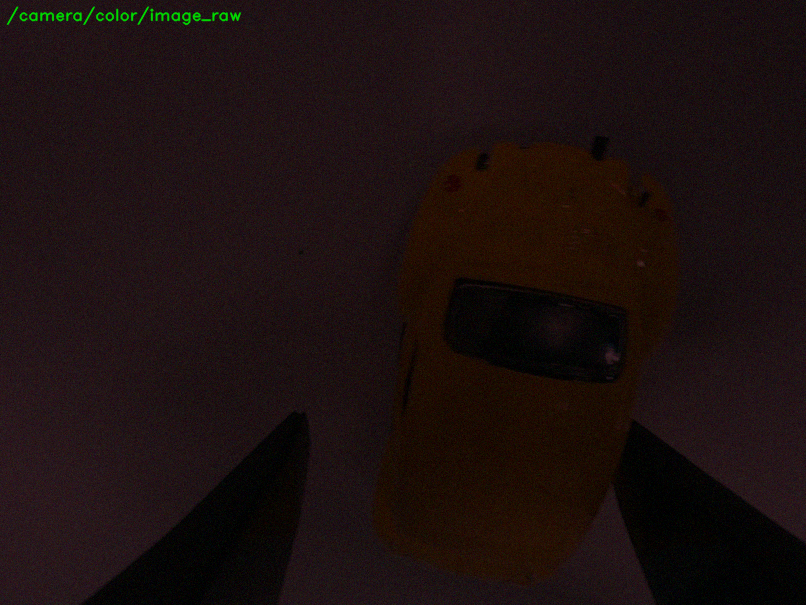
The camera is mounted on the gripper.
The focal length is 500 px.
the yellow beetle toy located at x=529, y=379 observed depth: 0.073 metres.
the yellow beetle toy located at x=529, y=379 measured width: 0.037 metres.
